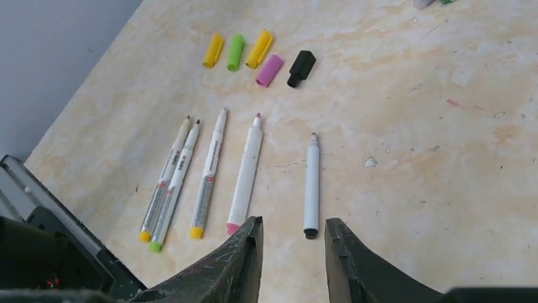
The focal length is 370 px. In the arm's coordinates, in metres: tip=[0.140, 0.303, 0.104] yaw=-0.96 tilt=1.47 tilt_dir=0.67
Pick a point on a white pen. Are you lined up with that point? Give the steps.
White pen: at (201, 209)
Spot straight below the gripper: (372, 296)
Gap right in the image ≈ -0.133 m
Gap up in the image ≈ 0.086 m
Image right, in the arm's axes = (cos(yaw), sin(yaw)) = (cos(-0.96), sin(-0.96)) = (0.574, -0.819)
Image up, in the arm's axes = (-sin(yaw), cos(yaw)) = (0.819, 0.574)
Move = gap right × image right + gap up × image up = -0.133 × (0.574, -0.819) + 0.086 × (0.819, 0.574) = (-0.006, 0.158) m
Goal = tip + move = (0.140, 0.303) + (-0.006, 0.158) = (0.134, 0.461) m
Distance to move = √((-0.006)² + 0.158²) = 0.158 m
Lined up (within 0.02 m)? 0.158 ≥ 0.02, so no
